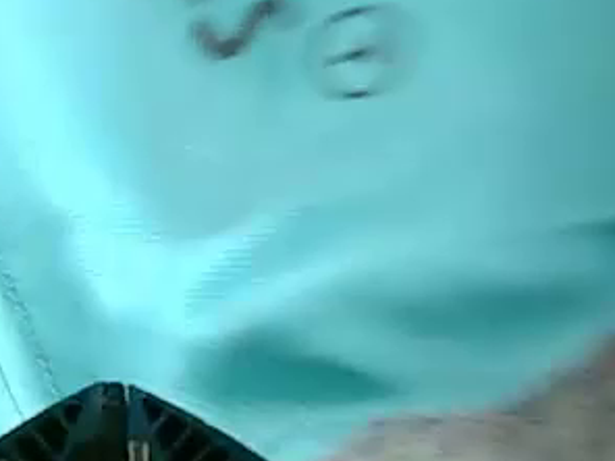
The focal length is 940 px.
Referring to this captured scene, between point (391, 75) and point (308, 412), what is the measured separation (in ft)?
0.209

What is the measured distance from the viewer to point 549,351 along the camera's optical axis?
17.3cm

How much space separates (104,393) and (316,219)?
4.4 centimetres

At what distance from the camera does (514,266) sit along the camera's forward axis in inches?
6.34

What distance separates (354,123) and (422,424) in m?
0.064

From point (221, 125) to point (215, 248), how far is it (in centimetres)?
2.1

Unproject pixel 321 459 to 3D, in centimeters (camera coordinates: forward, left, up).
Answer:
(17.9, -0.3, -4.3)

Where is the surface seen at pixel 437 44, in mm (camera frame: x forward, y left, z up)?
(138, -18, 26)

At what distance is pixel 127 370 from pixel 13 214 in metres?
0.036

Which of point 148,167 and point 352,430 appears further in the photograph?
point 352,430

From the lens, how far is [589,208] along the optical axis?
0.157 m

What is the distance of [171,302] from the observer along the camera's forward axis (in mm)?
154

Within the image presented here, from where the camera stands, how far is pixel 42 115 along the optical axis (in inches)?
5.28

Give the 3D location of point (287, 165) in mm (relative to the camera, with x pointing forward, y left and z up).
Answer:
(145, 3, 10)

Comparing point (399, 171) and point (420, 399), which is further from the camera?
point (420, 399)

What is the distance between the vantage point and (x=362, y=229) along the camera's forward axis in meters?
0.153

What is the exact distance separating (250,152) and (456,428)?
0.232ft

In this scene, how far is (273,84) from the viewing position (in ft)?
0.451

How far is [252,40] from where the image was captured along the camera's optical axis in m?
0.133

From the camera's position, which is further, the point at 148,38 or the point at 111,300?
the point at 111,300

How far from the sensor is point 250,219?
14.8 cm
